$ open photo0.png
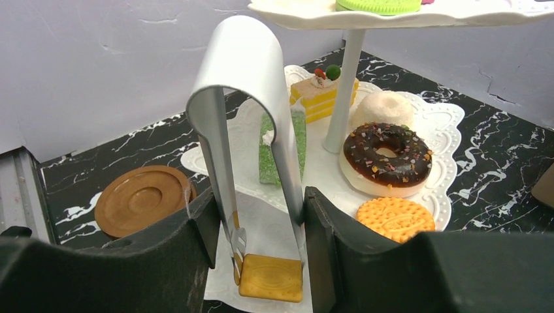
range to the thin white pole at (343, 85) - 8.4 in.
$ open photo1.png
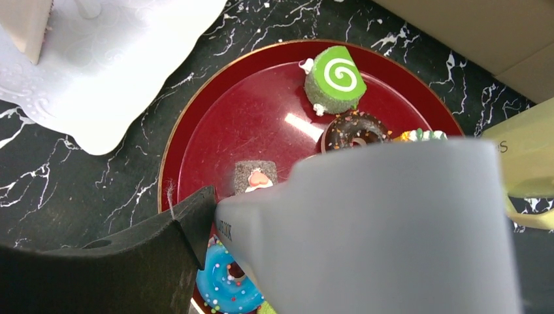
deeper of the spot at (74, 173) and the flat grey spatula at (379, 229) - The spot at (74, 173).
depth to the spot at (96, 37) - 11.3 in.
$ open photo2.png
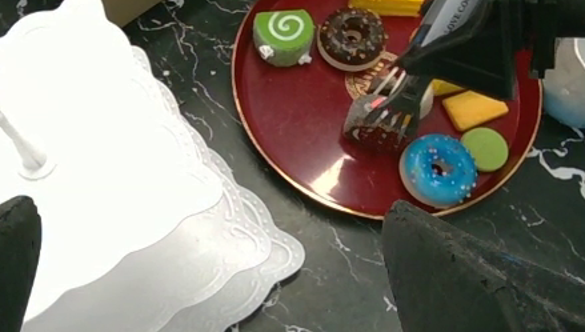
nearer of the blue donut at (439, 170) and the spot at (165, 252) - The spot at (165, 252).
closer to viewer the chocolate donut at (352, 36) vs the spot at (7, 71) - The spot at (7, 71).
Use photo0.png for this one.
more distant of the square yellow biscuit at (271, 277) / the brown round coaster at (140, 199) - The brown round coaster.
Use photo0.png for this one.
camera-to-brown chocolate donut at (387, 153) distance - 8.7 in.
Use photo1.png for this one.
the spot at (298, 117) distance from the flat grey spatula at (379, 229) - 9.9 in.
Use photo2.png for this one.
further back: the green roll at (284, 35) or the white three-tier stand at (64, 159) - The green roll.
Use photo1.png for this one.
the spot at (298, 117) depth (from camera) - 11.5 in.
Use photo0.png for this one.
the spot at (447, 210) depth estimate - 7.6 in.
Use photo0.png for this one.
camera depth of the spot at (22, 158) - 17.4 in.
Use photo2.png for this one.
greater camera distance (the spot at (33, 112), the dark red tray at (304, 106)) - The dark red tray at (304, 106).
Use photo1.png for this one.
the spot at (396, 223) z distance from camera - 1.7 in.
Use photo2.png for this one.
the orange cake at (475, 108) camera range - 23.2 in.
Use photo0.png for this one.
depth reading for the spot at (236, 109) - 20.9 in.
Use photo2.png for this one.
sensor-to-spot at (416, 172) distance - 21.3 in.
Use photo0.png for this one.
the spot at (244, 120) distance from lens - 10.6 in.
